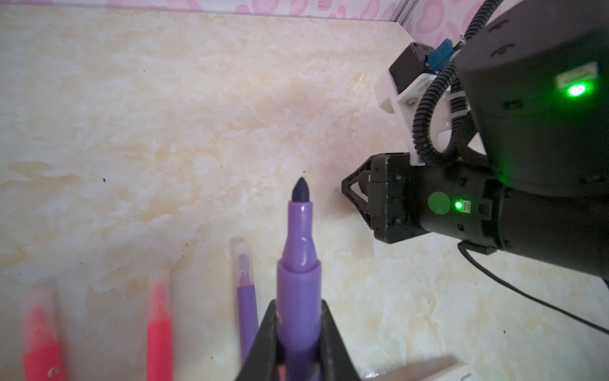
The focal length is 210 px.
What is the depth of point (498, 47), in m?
0.083
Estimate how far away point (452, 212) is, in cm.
14.2
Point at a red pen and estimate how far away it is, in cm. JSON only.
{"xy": [159, 297], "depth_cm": 16.6}
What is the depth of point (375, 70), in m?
0.432
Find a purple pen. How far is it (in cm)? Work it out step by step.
Pixel: (299, 266)
Opposite edges: (277, 279), (321, 279)
Apparent size = 321 - 277 = 44 px
Real size ≈ 1.4 cm
Distance = focal length × real size / apparent size = 210 × 1.4 / 44 = 6.7 cm
